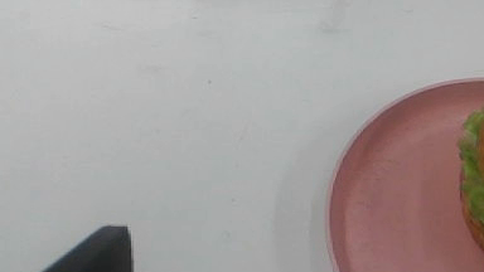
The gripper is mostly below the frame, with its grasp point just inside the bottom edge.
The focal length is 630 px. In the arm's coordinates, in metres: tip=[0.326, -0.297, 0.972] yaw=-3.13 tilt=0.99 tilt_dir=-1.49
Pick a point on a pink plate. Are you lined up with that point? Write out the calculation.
Pink plate: pixel (401, 231)
Spot straight below the gripper: below the image
Error right in the image ≈ 0.035 m
Error up in the image ≈ 0.114 m
Image right, in the arm's axes = (cos(yaw), sin(yaw)) = (cos(-3.13), sin(-3.13)) = (-1.000, -0.012)
Image up, in the arm's axes = (-sin(yaw), cos(yaw)) = (0.012, -1.000)
Move = error right × image right + error up × image up = 0.035 × (-1.000, -0.012) + 0.114 × (0.012, -1.000) = (-0.034, -0.114) m
New position = tip + move = (0.326, -0.297) + (-0.034, -0.114) = (0.292, -0.411) m
Length of the move = √((-0.034)² + (-0.114)²) = 0.119 m
Lined up (within 0.02 m)? 0.119 ≥ 0.02, so no
